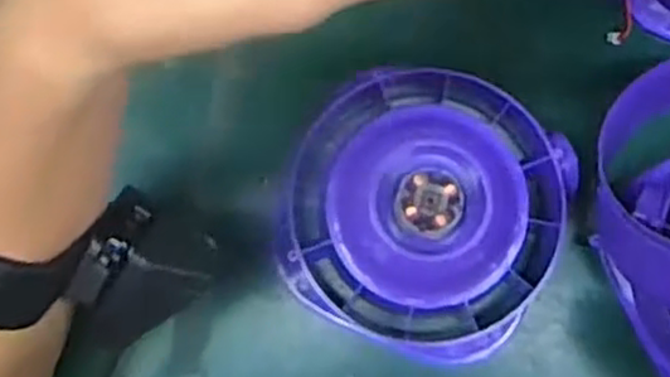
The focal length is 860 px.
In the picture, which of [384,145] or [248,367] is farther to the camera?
[248,367]

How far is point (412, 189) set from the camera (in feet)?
1.267

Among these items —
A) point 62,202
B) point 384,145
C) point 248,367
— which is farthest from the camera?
point 248,367

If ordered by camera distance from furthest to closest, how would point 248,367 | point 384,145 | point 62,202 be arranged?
1. point 248,367
2. point 384,145
3. point 62,202

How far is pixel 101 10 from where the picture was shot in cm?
19.9

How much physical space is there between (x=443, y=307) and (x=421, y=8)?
0.520 ft

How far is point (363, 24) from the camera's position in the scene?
451 millimetres

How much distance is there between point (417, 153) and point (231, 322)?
0.135 meters

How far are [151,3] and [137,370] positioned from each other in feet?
0.967

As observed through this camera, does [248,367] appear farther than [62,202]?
Yes

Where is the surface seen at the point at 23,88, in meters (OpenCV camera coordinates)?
(-0.080, -0.026, 0.228)

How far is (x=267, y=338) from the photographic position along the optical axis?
0.446m

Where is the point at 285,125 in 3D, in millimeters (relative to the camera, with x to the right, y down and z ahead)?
(-26, -34, 458)

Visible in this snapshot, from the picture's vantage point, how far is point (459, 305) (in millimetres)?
398

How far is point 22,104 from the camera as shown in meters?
0.232

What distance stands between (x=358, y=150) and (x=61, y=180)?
0.165m

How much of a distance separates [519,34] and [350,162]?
0.407 ft

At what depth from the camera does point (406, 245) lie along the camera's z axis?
0.386m

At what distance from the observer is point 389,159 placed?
0.398m

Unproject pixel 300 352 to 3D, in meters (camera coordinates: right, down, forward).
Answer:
(-0.017, 0.082, 0.442)

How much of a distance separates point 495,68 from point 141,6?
0.289 metres

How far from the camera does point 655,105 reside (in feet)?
1.325
